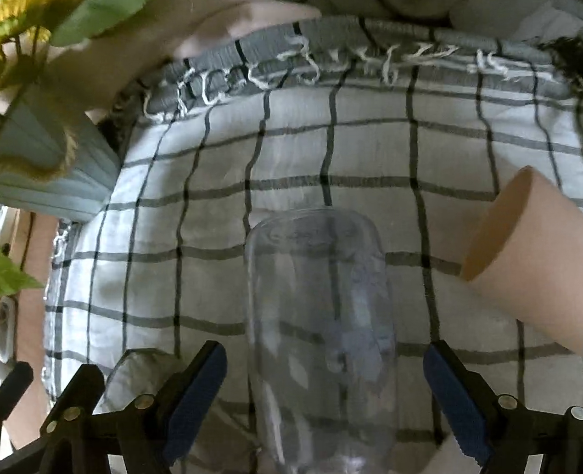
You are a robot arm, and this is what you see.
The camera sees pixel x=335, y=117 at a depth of 21 cm.
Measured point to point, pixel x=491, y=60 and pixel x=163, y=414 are 32 cm apart.
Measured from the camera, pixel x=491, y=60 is 17 cm away.
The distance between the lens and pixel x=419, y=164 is 17 cm.
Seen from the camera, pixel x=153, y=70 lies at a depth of 25 cm.
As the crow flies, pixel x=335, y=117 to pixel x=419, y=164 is 8 cm.
